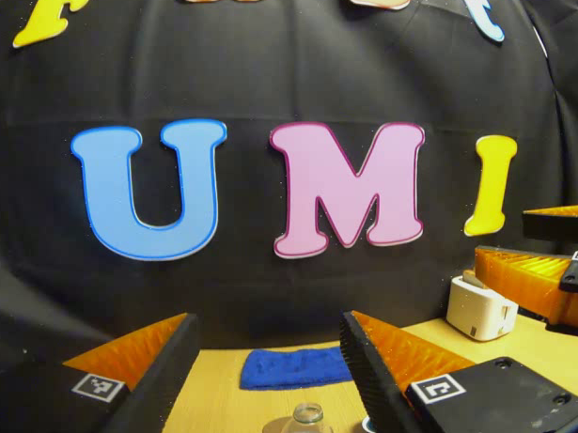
(1) Give the depth of point (132, 270) relative to the camera. Reply in plain English.
Solution: Its depth is about 60 cm.
(2) Along the viewing direction, how far away is point (65, 160)? Reply in plain English.
Solution: About 52 cm.
(3) Determine whether point (230, 259) is located at a distance greater than 100 cm from the camera. Reply YES or NO.
Solution: NO
(4) How far does the camera sit from point (290, 311)? Reply in plain English.
Solution: Close to 70 cm.
